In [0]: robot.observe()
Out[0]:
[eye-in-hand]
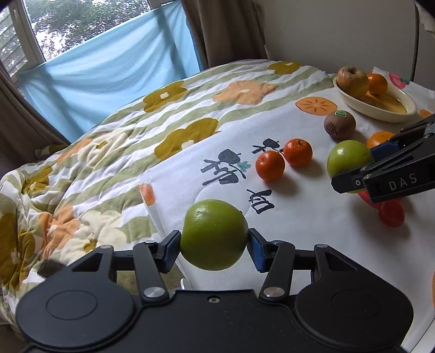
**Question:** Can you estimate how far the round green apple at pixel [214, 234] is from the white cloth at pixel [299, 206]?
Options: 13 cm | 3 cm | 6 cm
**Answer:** 13 cm

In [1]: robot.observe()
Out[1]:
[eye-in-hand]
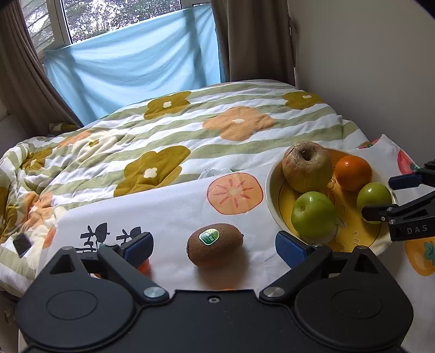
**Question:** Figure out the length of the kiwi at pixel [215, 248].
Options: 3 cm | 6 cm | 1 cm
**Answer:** 6 cm

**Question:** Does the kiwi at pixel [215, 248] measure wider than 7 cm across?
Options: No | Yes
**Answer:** No

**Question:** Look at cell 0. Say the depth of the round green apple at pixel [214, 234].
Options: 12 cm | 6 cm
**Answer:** 12 cm

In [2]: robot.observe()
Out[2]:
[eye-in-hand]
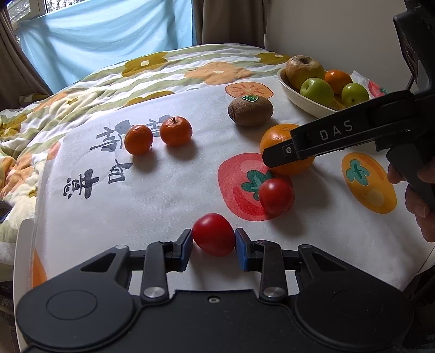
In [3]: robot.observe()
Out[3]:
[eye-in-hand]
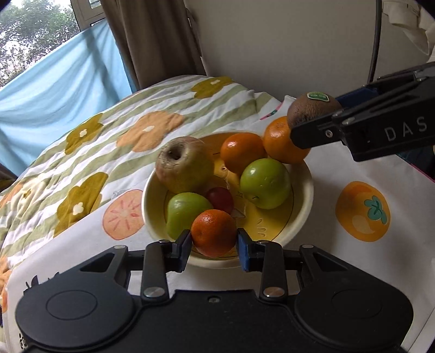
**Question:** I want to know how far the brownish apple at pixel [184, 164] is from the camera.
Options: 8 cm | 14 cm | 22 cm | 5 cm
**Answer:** 22 cm

